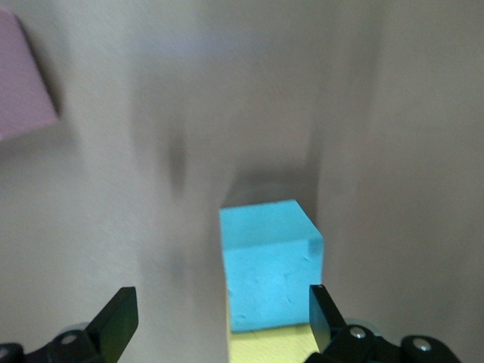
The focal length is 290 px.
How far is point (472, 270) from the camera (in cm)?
28.2
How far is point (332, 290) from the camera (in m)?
0.259
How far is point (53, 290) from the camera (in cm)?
21.3
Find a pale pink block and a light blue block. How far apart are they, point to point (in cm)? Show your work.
Pale pink block: at (27, 110), depth ≈ 16.0 cm
Light blue block: at (271, 241), depth ≈ 16.5 cm
Difference in the image plane ≈ 15.3 cm
Depth difference = 16.5 - 16.0 = 0.5 cm
Straight-line distance = sqrt(difference in the image plane^2 + depth difference^2) = sqrt(15.3^2 + 0.5^2) = 15.3 cm
